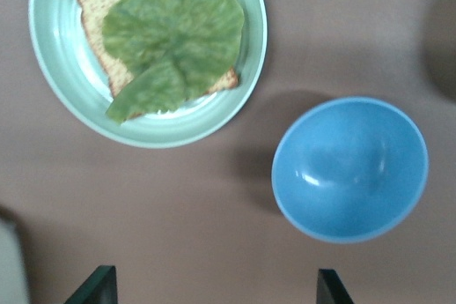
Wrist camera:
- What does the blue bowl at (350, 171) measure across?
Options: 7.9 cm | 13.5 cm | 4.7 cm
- 13.5 cm
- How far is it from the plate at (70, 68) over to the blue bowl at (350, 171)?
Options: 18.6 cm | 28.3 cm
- 28.3 cm
